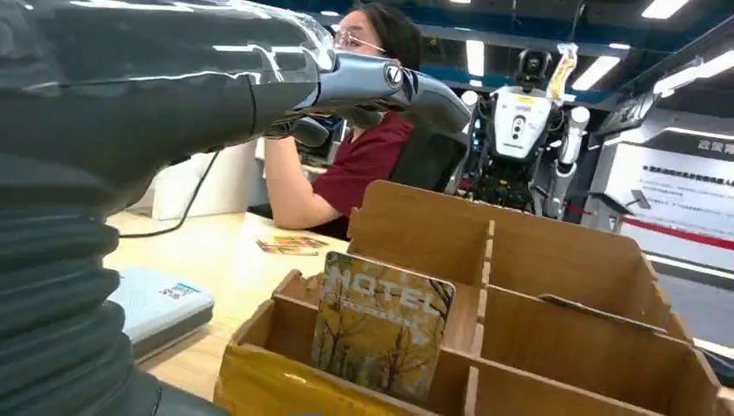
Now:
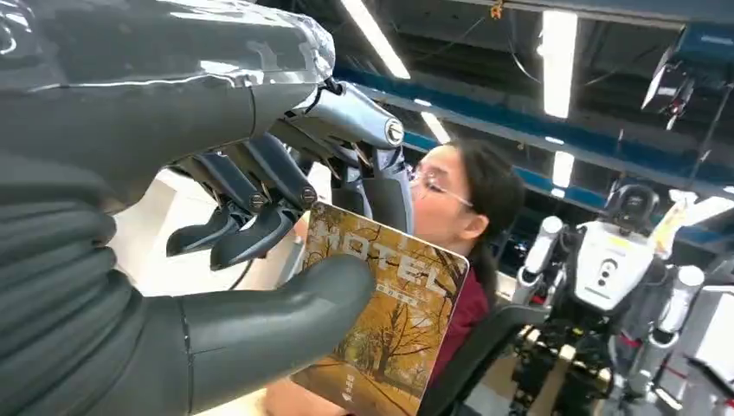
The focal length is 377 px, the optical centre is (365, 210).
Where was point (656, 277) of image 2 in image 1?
[556, 123]
